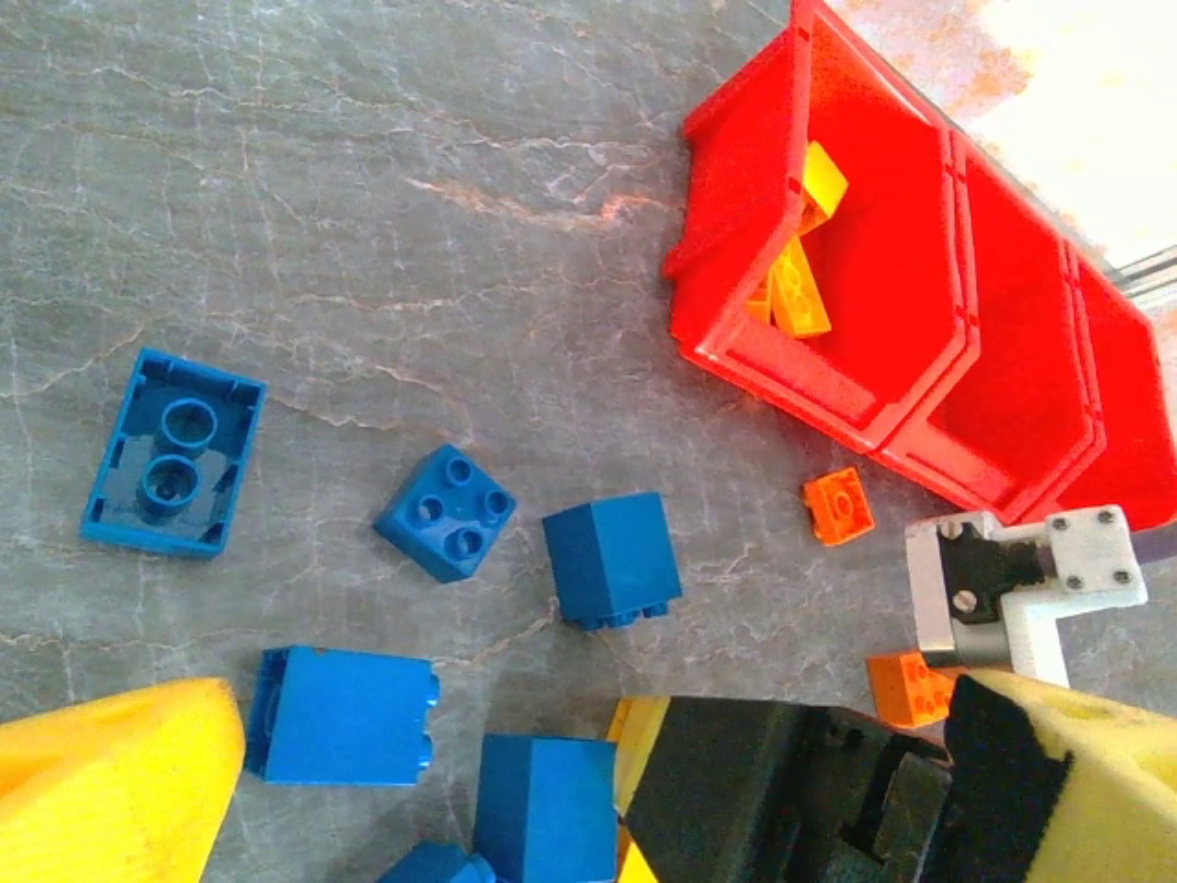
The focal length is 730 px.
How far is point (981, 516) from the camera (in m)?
0.19
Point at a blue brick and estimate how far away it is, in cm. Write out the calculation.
Position in the image: (447, 514)
Edge pixels: (414, 559), (484, 471)
Size in pixels = √((484 − 414)² + (559 − 471)²) = 112 px
Real size ≈ 3.5 cm
Depth = focal length × real size ÷ size in pixels = 730 × 3.5 ÷ 112 = 22.8 cm
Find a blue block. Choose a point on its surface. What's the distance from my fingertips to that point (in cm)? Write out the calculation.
Where the fingertips would meet: pixel (588, 711), depth ≈ 9.4 cm
Blue block: pixel (170, 479), depth ≈ 19.1 cm
Forward = object depth − fingertip depth = 19.1 − 9.4 = 9.7 cm
Right of the fingertips ≈ -11.0 cm
Down from the fingertips ≈ -2.5 cm
Straight-line distance = √(forward² + right² + down²) = √(9.7² + (-11.0)² + (-2.5)²) = 14.9 cm
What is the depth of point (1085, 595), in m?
0.18
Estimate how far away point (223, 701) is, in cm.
9.6
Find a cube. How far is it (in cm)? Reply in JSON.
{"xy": [545, 823], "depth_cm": 20.5}
